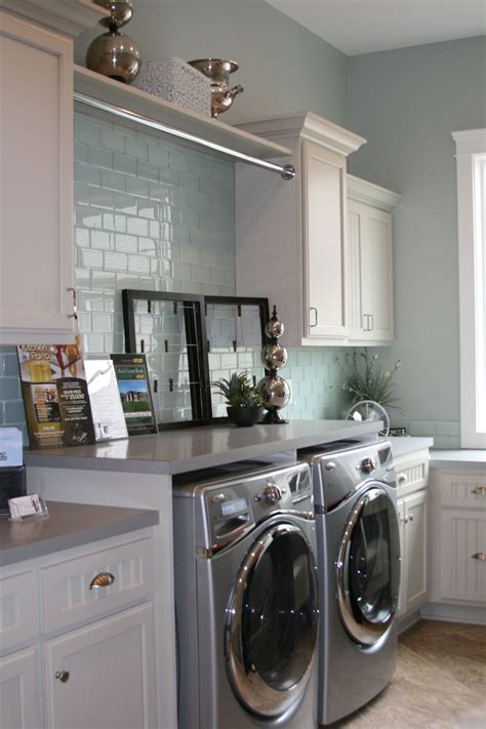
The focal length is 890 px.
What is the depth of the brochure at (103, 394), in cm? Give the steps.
Edges: (99, 358), (112, 441)
Physical size ≈ 27.7 cm
Size in pixels = √((112 - 99)² + (441 - 358)²) = 84 px
Distance = focal length × physical size / size in pixels = 890 × 27.7 / 84 = 293.5 cm
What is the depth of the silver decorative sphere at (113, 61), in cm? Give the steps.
Edges: (88, 47), (140, 66)
Physical size ≈ 18.3 cm
Size in pixels = √((140 - 88)² + (66 - 47)²) = 55 px
Distance = focal length × physical size / size in pixels = 890 × 18.3 / 55 = 296.1 cm
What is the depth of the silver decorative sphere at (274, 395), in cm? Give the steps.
Edges: (277, 376), (277, 409)
Physical size ≈ 13.7 cm
Size in pixels = 409 - 376 = 33 px
Distance = focal length × physical size / size in pixels = 890 × 13.7 / 33 = 369.5 cm
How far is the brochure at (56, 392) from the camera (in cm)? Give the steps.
Edges: (46, 345), (62, 447)
Physical size ≈ 31.6 cm
Size in pixels = √((62 - 46)² + (447 - 345)²) = 103 px
Distance = focal length × physical size / size in pixels = 890 × 31.6 / 103 = 273.0 cm
